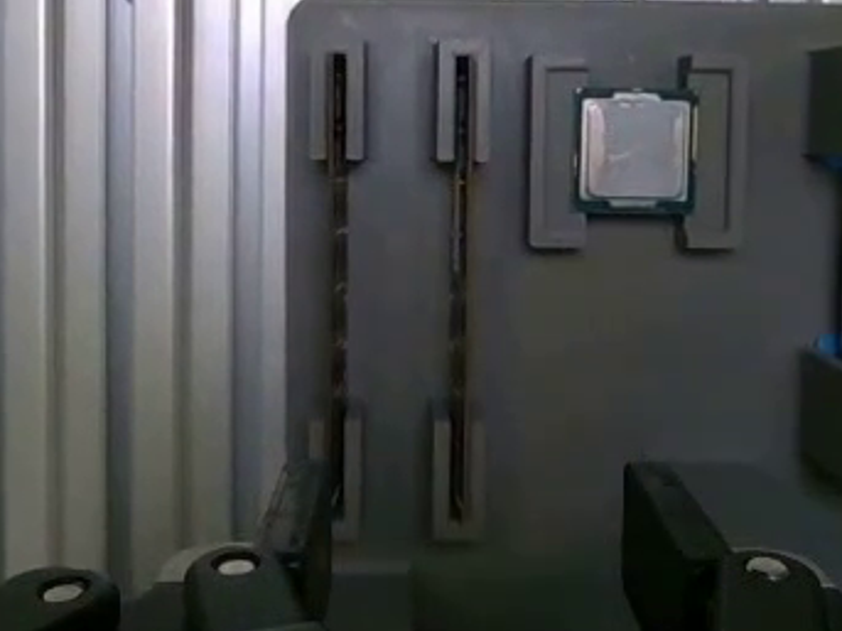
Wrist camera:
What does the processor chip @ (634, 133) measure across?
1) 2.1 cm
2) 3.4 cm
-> 2)
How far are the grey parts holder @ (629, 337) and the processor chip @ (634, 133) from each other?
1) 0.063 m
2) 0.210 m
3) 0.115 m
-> 1)
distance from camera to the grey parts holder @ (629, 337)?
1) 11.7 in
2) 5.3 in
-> 1)
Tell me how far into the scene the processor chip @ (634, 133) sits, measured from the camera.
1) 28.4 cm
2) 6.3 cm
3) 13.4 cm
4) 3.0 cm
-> 1)
